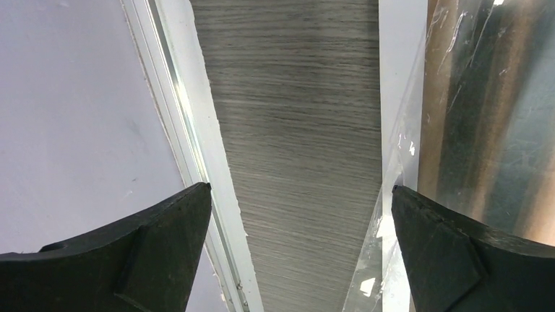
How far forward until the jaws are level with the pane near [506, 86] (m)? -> 0.007
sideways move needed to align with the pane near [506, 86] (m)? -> right: 0.074
